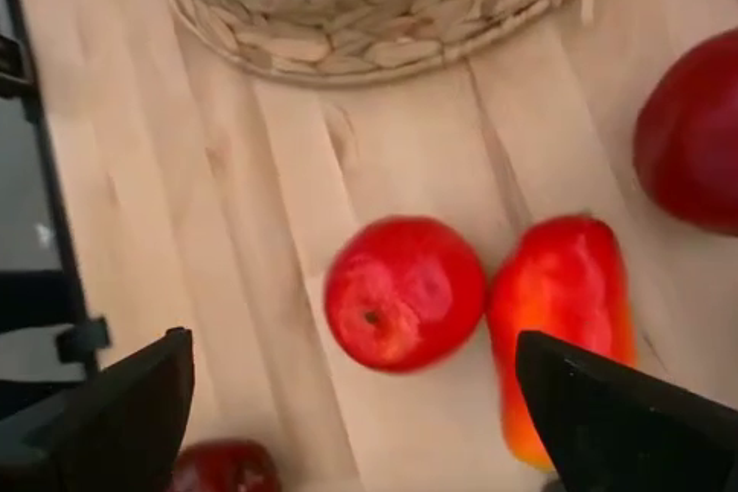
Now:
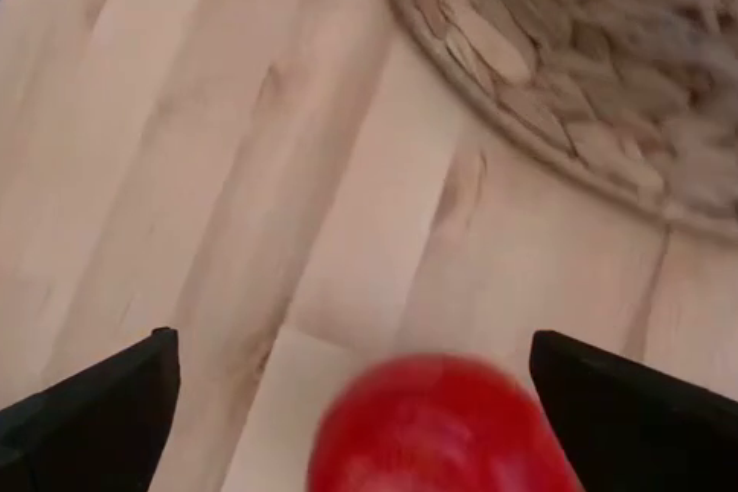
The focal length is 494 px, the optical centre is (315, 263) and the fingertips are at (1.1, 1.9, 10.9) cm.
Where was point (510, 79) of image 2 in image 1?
[318, 59]
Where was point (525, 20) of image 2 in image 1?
[304, 19]
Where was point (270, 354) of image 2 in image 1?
[308, 297]
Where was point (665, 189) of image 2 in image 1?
[441, 44]
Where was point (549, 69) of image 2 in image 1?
[335, 34]
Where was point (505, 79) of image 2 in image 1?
[316, 61]
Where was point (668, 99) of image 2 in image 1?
out of view
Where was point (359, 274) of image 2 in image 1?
[322, 222]
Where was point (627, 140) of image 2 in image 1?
[398, 37]
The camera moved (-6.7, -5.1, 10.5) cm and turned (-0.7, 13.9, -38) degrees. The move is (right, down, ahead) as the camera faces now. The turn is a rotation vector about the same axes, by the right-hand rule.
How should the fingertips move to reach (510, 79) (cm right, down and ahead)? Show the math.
Same point in image 1: (318, 59)
Lens distortion: small
With the camera's turn undone = (318, 59) rotated by (0.7, -13.9, 38) degrees = (334, 60)
Disparity in x = 334 − 510 = -176 px
Pixels from centre = 334 − 315 = 19 px
Depth = (focal length × move right − pixels from centre × move ahead) / disparity = (494 × (-6.7) − 19 × 10.5) / (-176) = (-3309.8 − 199.5) / (-176) = -3509.3 / (-176) = 19.9 cm
Right of the camera = (x − centre x) × depth / focal length = (510 − 315) × 19.9 / 494 = 7.9 cm
Down from the camera = (y − centre y) × depth / focal length = (79 − 263) × 19.9 / 494 = -7.4 cm
From the fingertips = (right, down, depth) − fingertips = (7.9, -7.4, 19.9) − (1.1, 1.9, 10.9) = (6.8, -9.3, 9.0) cm
Between the fingers? no
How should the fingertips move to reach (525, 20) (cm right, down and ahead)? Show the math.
Same point in image 1: (304, 19)
Lens distortion: small
With the camera's turn undone = (304, 19) rotated by (0.7, -13.9, 38) degrees = (348, 20)
Disparity in x = 348 − 525 = -177 px
Pixels from centre = 348 − 315 = 33 px
Depth = (focal length × move right − pixels from centre × move ahead) / disparity = (494 × (-6.7) − 33 × 10.5) / (-177) = (-3309.8 − 346.5) / (-177) = -3656.3 / (-177) = 20.7 cm
Right of the camera ≈ 8.9 cm
Down from the camera ≈ -10.3 cm
From the fingertips = (right, down, depth) − fingertips = (8.9, -10.3, 20.7) − (1.1, 1.9, 10.9) = (7.8, -12.2, 9.8) cm
Between the fingers? no
